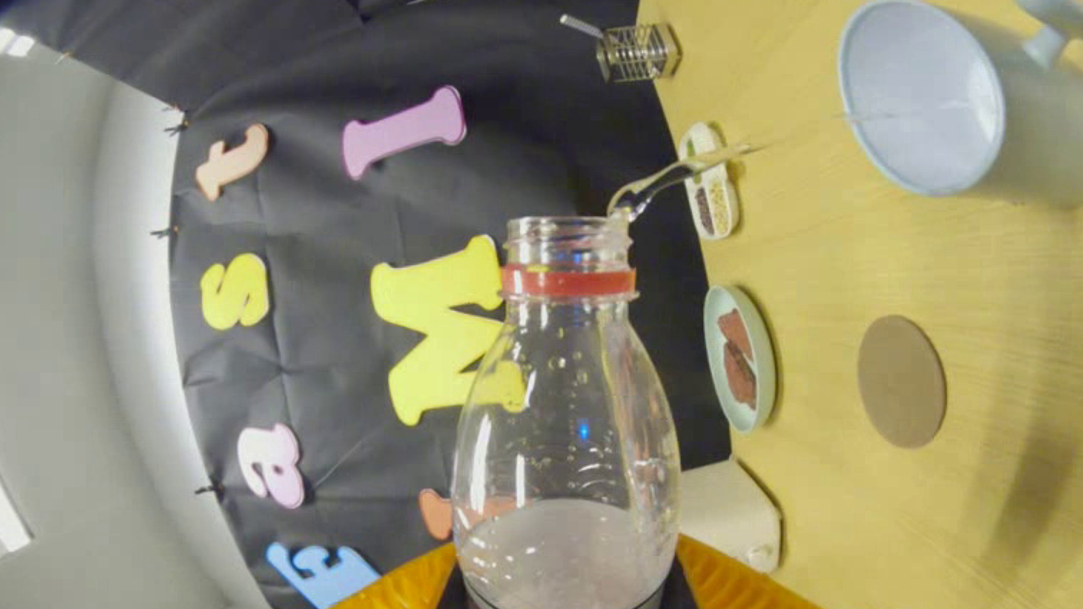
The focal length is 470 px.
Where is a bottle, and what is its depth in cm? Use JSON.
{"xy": [566, 467], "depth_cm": 9.2}
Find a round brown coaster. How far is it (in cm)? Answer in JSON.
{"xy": [901, 381], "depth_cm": 26.1}
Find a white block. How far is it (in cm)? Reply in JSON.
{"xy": [731, 513], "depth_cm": 51.7}
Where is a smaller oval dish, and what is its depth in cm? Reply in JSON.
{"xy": [711, 184], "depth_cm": 52.6}
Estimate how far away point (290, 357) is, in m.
0.992
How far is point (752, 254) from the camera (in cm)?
49.1
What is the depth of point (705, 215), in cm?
58.3
